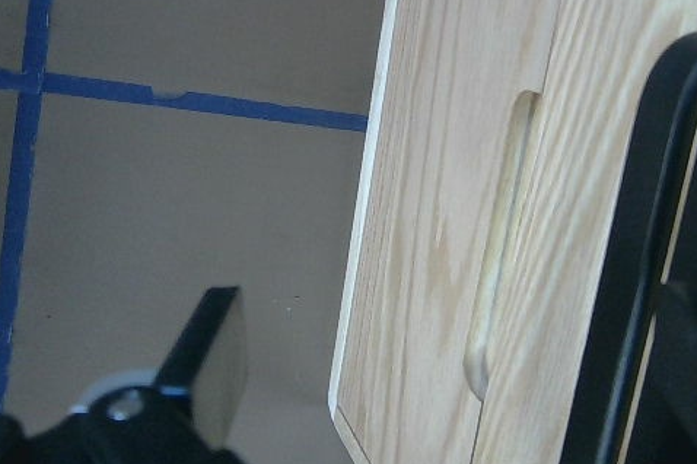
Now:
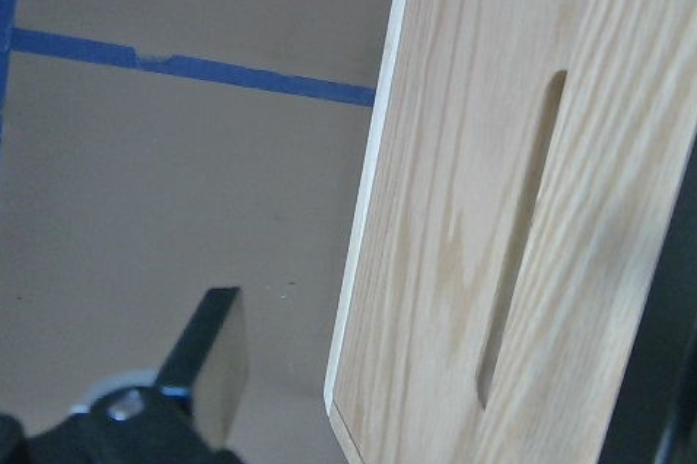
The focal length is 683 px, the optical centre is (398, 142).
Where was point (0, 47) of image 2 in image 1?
[33, 90]
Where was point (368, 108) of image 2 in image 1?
[361, 133]
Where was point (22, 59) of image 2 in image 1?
[53, 99]
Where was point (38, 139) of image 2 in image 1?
[67, 170]
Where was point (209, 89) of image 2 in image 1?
[218, 121]
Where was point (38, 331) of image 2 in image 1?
[66, 348]
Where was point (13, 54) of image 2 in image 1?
[45, 96]
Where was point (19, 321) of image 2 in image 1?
[49, 338]
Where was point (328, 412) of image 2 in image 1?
[333, 416]
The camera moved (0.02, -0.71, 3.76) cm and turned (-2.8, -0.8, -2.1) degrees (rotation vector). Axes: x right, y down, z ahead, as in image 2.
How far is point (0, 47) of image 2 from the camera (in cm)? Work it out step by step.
Same point in image 1: (33, 90)
Lens distortion: small
Without the rotation = (33, 90) rotated by (2.8, 0.8, 2.1) degrees = (46, 44)
Shift in x = 46 − 0 = 46 px
Pixels from centre = 46 − 398 = -352 px
Depth = (focal length × move right − pixels from centre × move ahead) / shift = (683 × 0.02 − (-352) × 3.76) / 46 = (13.66 − (-1323.52)) / 46 = 1337.18 / 46 = 29.1 cm
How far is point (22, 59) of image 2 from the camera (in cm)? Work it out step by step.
Same point in image 1: (53, 99)
Lens distortion: small
Without the rotation = (53, 99) rotated by (2.8, 0.8, 2.1) degrees = (66, 53)
Shift in x = 66 − 22 = 44 px
Pixels from centre = 66 − 398 = -332 px
Depth = (focal length × move right − pixels from centre × move ahead) / shift = (683 × 0.02 − (-332) × 3.76) / 44 = (13.66 − (-1248.32)) / 44 = 1261.98 / 44 = 28.7 cm
